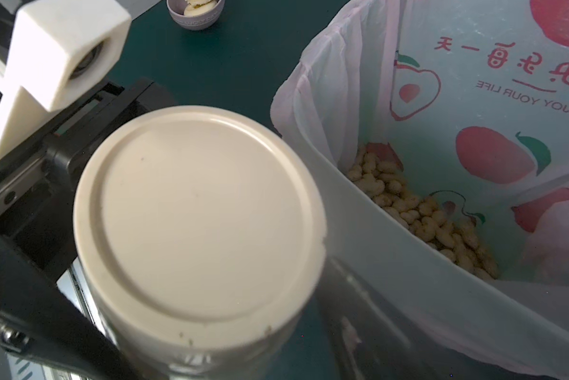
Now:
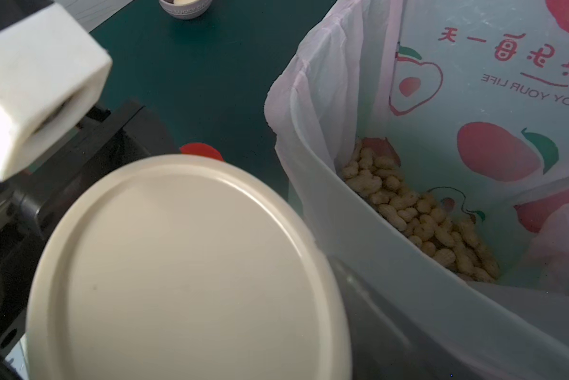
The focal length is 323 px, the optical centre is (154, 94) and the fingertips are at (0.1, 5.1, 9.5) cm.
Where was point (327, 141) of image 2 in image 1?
[330, 142]
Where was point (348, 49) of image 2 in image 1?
[349, 56]
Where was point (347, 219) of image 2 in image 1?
[352, 215]
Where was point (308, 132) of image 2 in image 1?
[311, 132]
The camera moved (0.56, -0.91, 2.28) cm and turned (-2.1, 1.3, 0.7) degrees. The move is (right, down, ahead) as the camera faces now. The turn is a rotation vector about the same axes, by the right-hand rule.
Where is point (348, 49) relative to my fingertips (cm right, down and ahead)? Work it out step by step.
In image 1: (349, 56)
Lens distortion: small
With the camera's turn undone = (349, 56) rotated by (2.1, -1.3, -0.7) degrees = (340, 42)
Parallax in x = 340 - 348 = -8 px, too small to triangulate
Depth by eye ≈ 24.7 cm
Right of the camera ≈ 14.9 cm
Down from the camera ≈ -3.2 cm
Offset = (right, down, depth) - fingertips = (14.9, -3.2, 24.7) - (0.1, 5.1, 9.5) = (14.8, -8.3, 15.2) cm
Between the fingers? no
